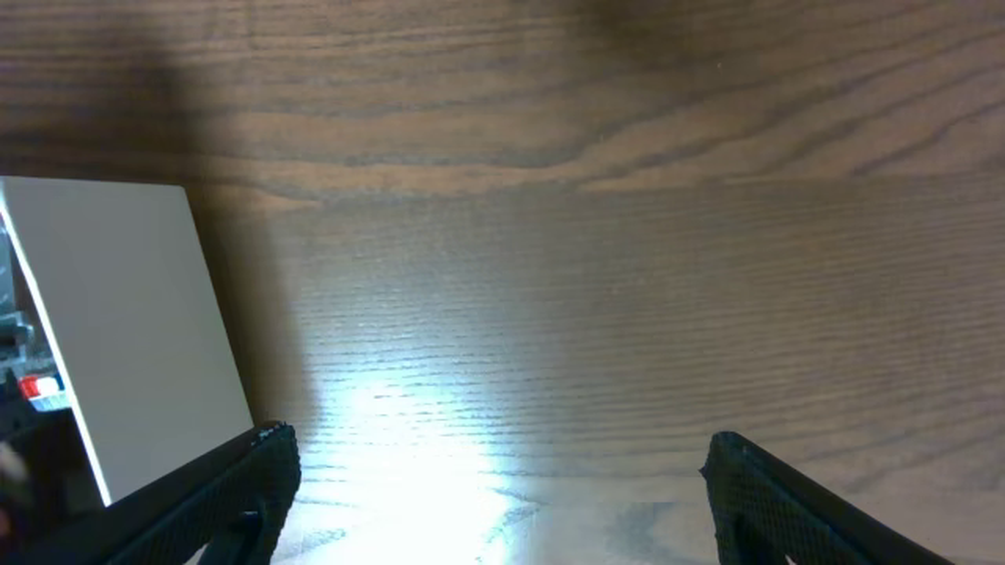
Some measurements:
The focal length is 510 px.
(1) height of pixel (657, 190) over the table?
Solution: About 0.0 centimeters
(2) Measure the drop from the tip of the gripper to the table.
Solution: About 18.7 centimeters
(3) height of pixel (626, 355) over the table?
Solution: About 0.0 centimeters
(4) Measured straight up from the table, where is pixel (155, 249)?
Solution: About 4.0 centimeters
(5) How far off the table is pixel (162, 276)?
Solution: About 4.1 centimeters
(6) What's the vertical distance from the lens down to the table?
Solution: About 27.6 centimeters
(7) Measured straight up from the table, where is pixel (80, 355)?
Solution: About 9.6 centimeters
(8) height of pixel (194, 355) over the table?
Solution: About 3.6 centimeters
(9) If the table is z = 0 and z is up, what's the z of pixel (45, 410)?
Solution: About 6.6 centimeters
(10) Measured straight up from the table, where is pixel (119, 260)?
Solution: About 6.4 centimeters
